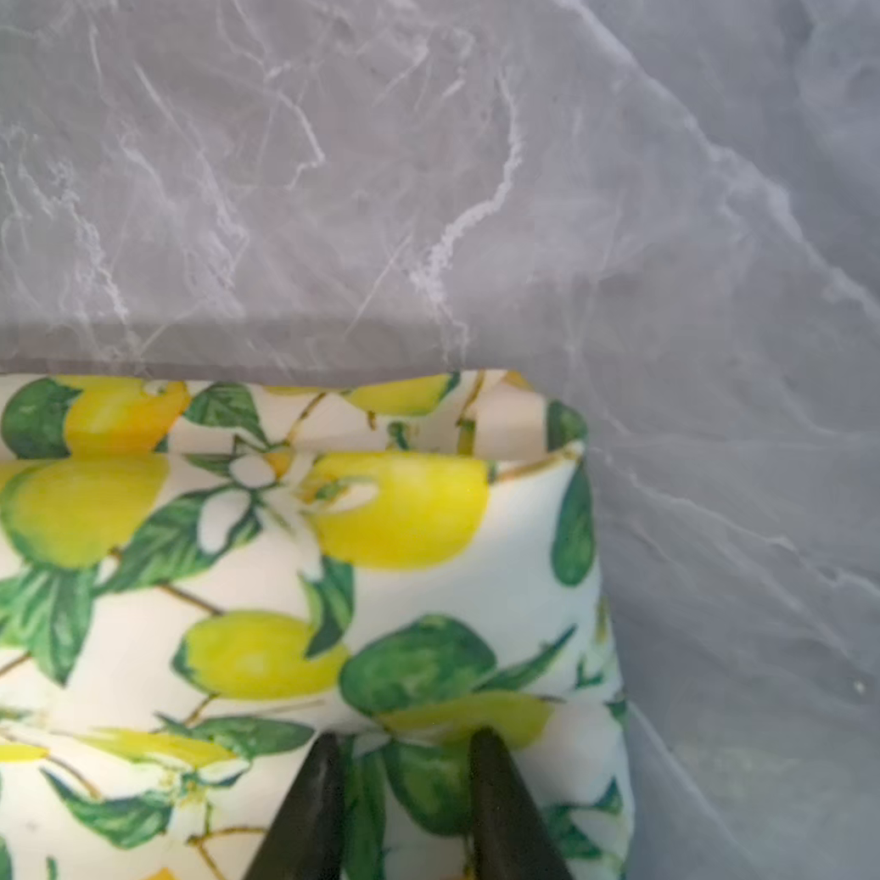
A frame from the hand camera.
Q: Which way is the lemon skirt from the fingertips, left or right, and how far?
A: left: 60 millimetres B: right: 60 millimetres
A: A
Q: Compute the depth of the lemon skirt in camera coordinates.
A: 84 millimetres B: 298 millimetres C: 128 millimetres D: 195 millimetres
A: A
